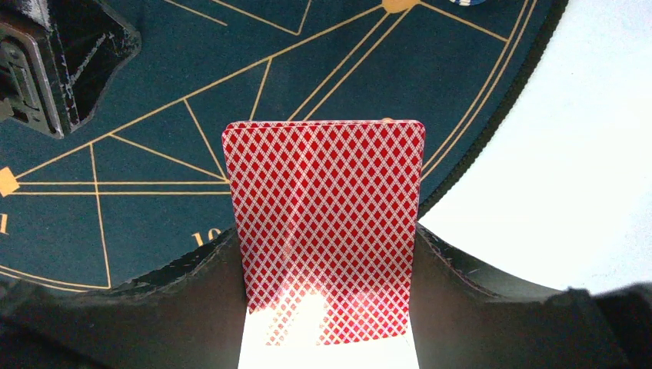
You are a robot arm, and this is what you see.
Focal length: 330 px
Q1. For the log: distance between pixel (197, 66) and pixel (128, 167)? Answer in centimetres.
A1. Approximately 8.4 cm.

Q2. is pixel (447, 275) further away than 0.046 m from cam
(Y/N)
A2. Y.

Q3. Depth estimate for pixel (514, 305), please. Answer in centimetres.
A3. Approximately 5.4 cm.

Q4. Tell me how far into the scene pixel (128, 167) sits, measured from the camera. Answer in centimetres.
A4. Approximately 22.2 cm.

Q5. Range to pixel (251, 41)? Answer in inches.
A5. Approximately 7.8 in.

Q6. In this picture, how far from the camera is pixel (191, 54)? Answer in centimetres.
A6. Approximately 20.2 cm.

